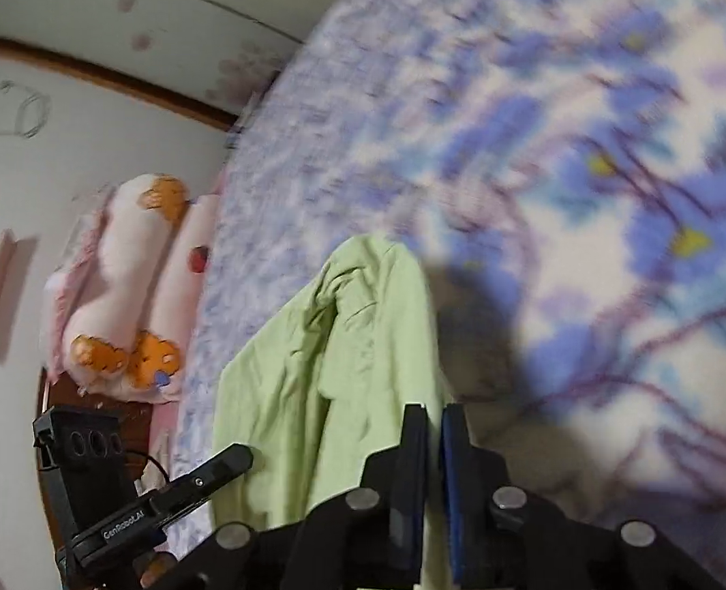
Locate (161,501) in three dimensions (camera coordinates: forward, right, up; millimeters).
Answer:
(250, -152, -144)

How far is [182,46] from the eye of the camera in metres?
1.602

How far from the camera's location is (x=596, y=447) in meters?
0.128

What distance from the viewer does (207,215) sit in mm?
1192

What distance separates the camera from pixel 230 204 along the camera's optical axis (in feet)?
3.461

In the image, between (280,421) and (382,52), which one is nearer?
(280,421)

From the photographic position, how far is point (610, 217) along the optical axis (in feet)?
0.491

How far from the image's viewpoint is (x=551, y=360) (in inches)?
6.23

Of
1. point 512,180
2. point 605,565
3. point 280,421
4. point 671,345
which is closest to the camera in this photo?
point 605,565

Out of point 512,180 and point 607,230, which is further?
point 512,180

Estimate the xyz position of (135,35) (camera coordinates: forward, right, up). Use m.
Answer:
(1.500, -1.149, 1.220)

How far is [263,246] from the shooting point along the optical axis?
25.33 inches

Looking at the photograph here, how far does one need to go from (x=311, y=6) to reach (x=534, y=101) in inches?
64.86

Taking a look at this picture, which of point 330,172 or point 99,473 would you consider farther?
point 330,172

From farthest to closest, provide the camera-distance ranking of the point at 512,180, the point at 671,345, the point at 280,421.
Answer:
the point at 280,421 > the point at 512,180 > the point at 671,345

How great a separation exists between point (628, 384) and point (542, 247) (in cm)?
7.9

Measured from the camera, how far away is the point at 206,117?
196.6 centimetres

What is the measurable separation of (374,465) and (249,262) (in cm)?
64.2

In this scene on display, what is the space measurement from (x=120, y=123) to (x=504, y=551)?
7.452ft

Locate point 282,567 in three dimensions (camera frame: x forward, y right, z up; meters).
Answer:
(0.065, -0.017, -0.050)

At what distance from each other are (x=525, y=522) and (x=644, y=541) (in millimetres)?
24

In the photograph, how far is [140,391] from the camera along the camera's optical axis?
1.114 metres

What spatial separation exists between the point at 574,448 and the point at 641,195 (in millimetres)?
105
